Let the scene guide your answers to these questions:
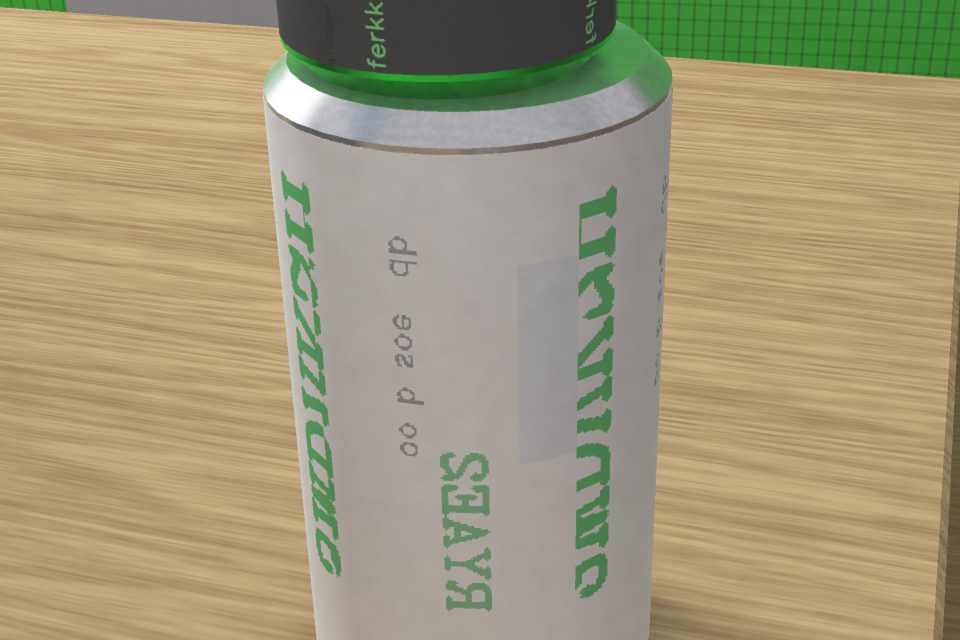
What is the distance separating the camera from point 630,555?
0.25 meters

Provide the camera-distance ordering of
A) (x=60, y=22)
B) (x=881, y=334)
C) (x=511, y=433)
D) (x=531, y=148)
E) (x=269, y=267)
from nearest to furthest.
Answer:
(x=531, y=148), (x=511, y=433), (x=881, y=334), (x=269, y=267), (x=60, y=22)

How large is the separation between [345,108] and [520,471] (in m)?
0.07

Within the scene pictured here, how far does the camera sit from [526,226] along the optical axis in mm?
210

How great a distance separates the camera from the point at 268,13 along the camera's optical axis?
1931 mm

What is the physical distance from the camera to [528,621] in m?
0.24

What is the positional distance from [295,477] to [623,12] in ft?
9.00

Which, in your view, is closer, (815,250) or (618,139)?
(618,139)

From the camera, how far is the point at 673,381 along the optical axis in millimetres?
374

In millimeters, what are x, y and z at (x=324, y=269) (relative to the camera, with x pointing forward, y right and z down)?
(222, -24, -8)

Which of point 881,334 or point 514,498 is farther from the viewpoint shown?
point 881,334

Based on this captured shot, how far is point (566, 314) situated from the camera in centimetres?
21.9

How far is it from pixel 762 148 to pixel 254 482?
257 millimetres

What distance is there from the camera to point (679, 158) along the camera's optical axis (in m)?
0.51

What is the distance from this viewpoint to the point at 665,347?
390mm

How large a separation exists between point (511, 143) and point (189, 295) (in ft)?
0.79

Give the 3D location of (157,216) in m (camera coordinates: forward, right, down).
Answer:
(0.475, -0.107, -0.034)
